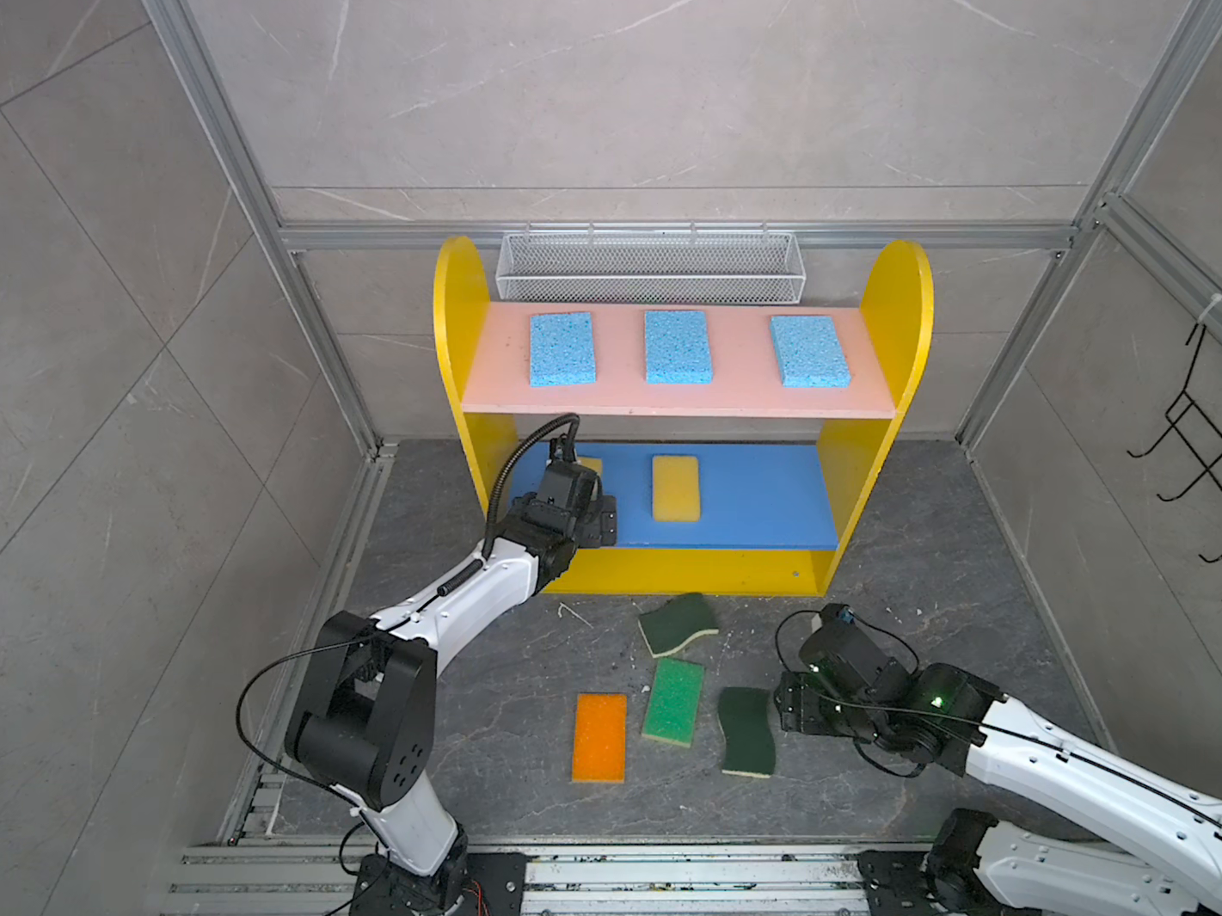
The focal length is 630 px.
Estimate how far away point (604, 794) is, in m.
0.822
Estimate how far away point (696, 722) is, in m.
0.876
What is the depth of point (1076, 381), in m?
0.984
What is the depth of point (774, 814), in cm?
80.6
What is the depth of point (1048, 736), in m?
0.503
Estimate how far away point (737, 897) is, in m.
0.746
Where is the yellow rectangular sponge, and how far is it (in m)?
(676, 483), 0.949 m
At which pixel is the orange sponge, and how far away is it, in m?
(599, 724), 0.862 m
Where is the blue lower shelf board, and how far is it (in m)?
(752, 495), 0.947 m
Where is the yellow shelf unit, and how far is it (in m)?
(738, 454), 0.990 m
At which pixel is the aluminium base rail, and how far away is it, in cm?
(732, 913), 74.2 cm
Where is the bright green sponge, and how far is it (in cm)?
(671, 712), 87.1 cm
